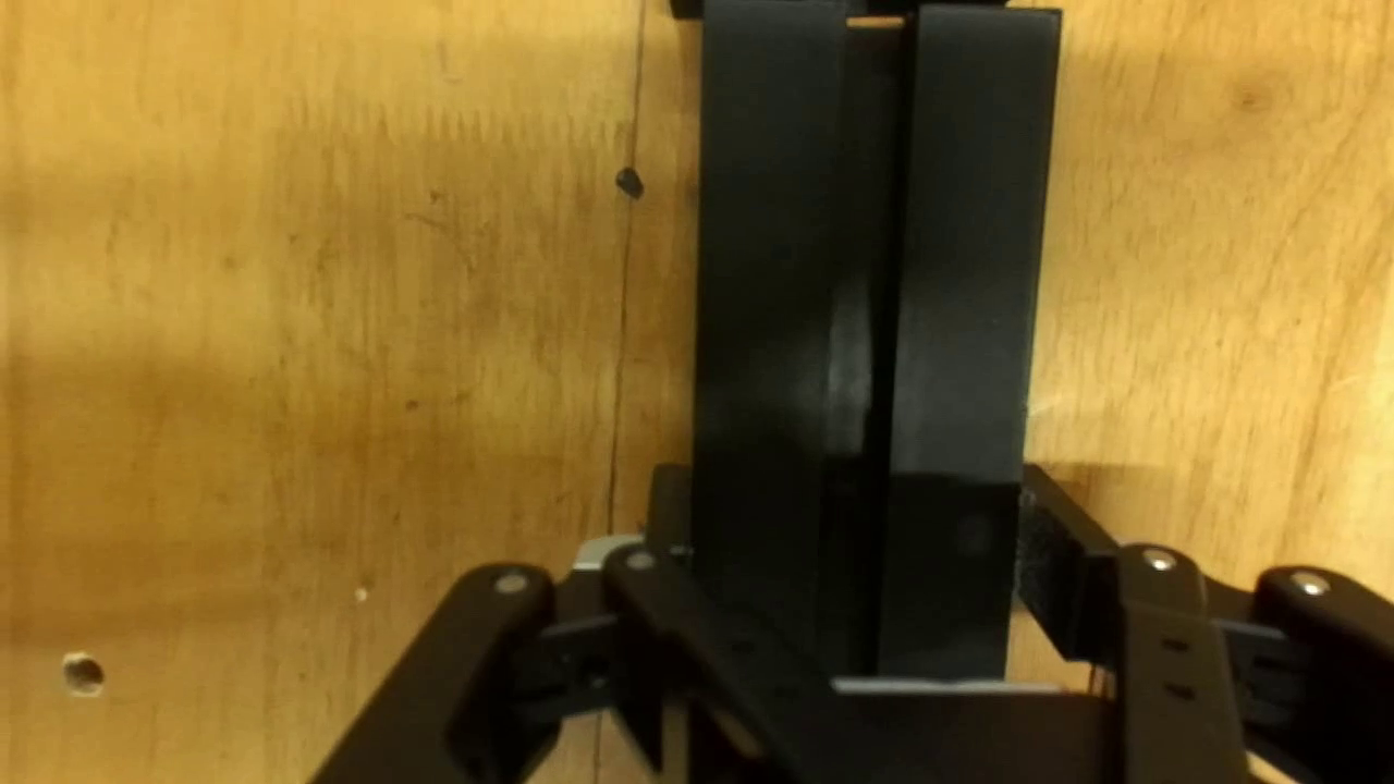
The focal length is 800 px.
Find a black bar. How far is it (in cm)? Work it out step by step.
Location: (985, 47)
Edges: (898, 337), (1030, 346)
Span in pixels = √((1030 − 898)² + (346 − 337)²) = 132 px
True span ≈ 2.5 cm
Distance = focal length × true span / span in pixels = 800 × 2.5 / 132 = 15.2 cm
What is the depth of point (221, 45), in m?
0.162
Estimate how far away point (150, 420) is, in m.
0.173
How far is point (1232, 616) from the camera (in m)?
0.115
